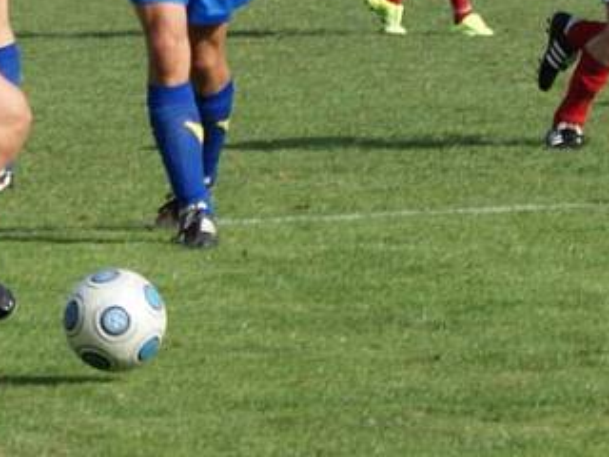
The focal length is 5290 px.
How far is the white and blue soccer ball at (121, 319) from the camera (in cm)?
1246.9
